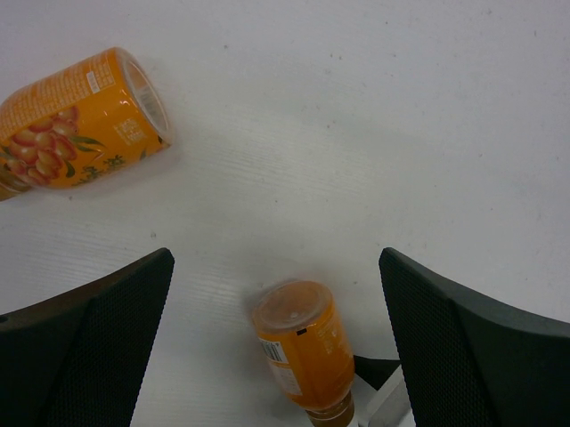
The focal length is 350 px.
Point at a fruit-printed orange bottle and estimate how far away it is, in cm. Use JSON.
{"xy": [85, 122], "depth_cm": 18.1}
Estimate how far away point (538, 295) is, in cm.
37.1
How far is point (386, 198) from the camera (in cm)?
31.0
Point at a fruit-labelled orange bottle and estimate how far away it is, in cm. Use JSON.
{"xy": [299, 329], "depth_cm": 22.5}
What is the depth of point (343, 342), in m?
0.249
